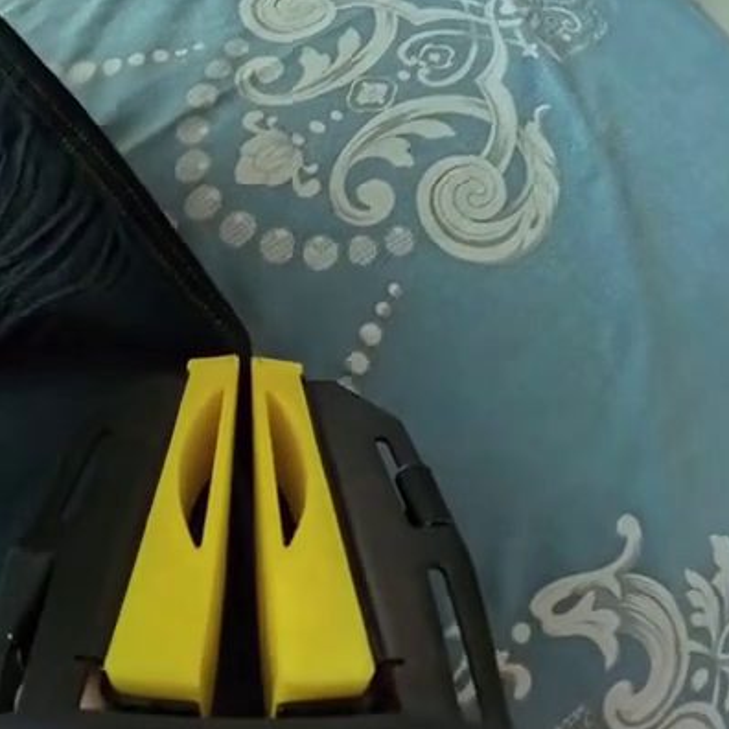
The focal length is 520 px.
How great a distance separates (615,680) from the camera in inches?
9.05

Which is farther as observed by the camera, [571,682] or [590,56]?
[590,56]

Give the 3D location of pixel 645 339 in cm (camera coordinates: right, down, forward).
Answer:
(15.5, -1.4, 26.8)

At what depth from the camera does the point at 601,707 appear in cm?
22.5

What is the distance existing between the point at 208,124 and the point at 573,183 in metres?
0.205

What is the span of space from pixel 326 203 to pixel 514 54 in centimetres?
16.7

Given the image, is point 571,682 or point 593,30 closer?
point 571,682

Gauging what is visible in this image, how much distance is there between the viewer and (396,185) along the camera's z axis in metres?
0.265

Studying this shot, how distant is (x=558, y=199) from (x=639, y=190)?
0.196ft

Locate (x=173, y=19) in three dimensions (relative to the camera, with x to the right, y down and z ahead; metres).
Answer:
(-0.108, -0.219, 0.268)

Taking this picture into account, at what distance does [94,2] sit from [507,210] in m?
0.295

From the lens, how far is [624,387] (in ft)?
0.860

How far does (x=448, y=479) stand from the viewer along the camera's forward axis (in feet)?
0.780

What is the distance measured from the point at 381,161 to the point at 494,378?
126 mm

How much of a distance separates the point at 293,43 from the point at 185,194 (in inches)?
4.76

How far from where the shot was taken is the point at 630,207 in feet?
0.926

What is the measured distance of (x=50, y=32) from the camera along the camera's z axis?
25.5 cm

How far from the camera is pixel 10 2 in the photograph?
0.842 feet

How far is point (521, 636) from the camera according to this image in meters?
0.224

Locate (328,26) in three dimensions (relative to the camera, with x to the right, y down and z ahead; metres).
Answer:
(-0.013, -0.205, 0.280)
